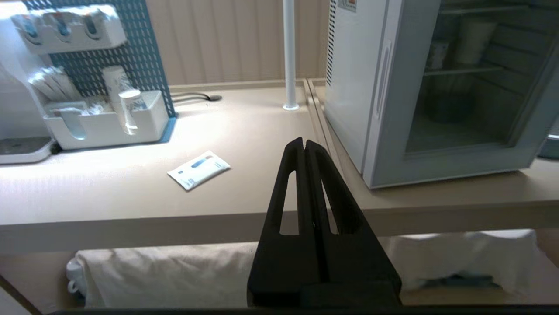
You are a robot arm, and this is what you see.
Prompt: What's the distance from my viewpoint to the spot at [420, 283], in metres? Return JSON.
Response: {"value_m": 0.910}

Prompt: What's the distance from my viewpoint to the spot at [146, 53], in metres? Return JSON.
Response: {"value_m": 0.812}

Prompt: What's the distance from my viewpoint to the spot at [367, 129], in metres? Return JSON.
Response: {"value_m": 0.581}

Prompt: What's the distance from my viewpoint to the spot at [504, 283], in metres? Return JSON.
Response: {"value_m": 0.857}

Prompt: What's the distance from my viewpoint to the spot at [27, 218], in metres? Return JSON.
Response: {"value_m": 0.600}

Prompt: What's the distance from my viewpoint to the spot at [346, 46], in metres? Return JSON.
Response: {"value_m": 0.641}

